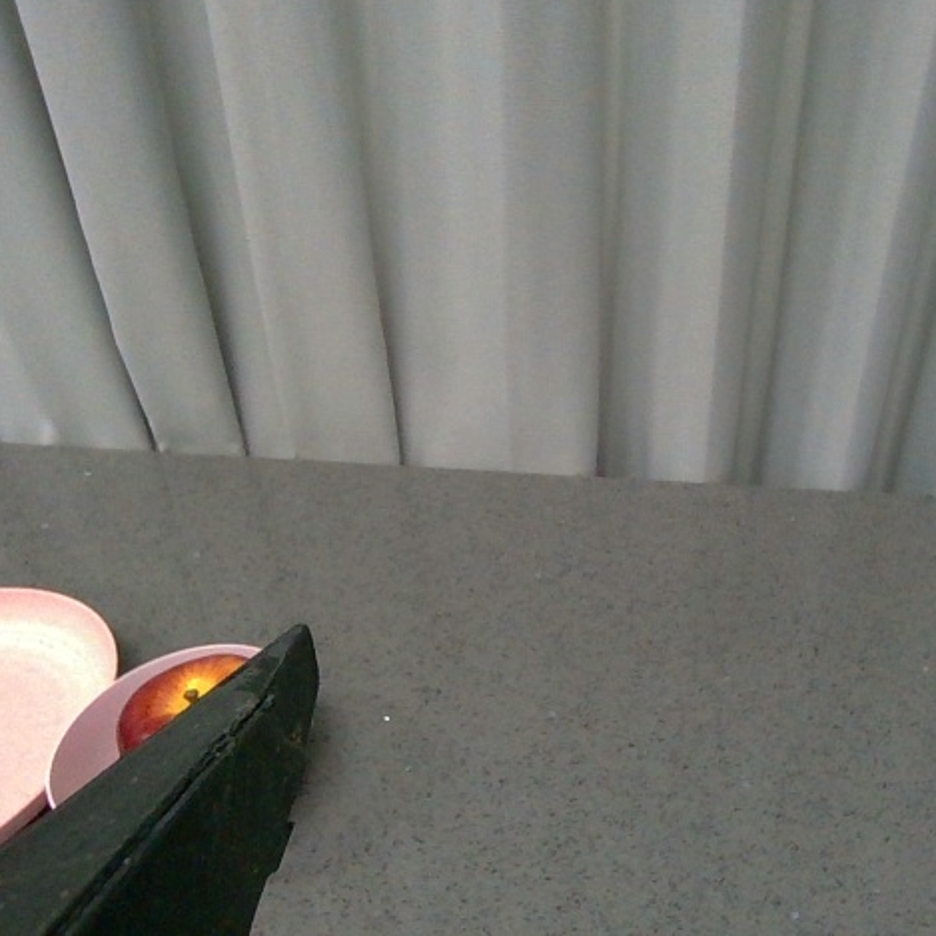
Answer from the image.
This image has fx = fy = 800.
For the fingers to point straight at the apple at (170, 691), how much horizontal and vertical travel is needed in inches? No need to be exact.
Left: 8 in / down: 9 in
how far forward must the claw go to be level with the apple at (170, 691)
Measure in inches. No need to be exact.
~9 in
